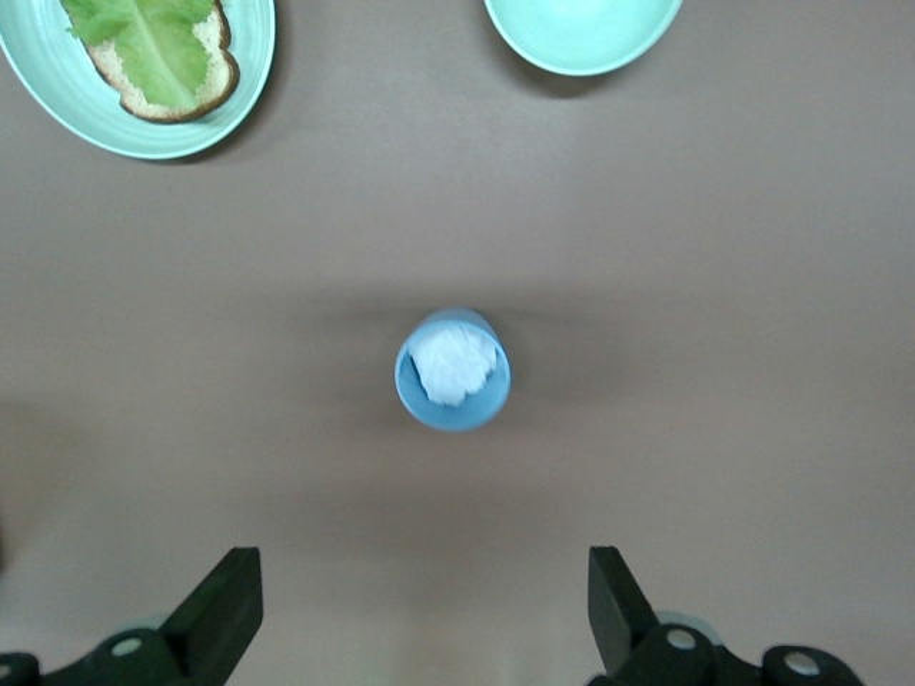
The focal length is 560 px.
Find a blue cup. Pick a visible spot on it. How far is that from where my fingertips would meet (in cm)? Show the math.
Where the fingertips would meet: pixel (427, 558), depth ~ 16.4 cm
Blue cup: pixel (481, 406), depth ~ 41.8 cm
Forward = object depth - fingertip depth = 41.8 - 16.4 = 25.4 cm
Right of the fingertips ~ 2.5 cm
Down from the fingertips ~ -1.9 cm
Total distance = sqrt(forward**2 + right**2 + down**2) = sqrt(25.4**2 + 2.5**2 + (-1.9)**2) = 25.6 cm
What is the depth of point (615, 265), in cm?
46.0
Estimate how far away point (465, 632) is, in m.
0.57
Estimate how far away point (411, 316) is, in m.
0.47
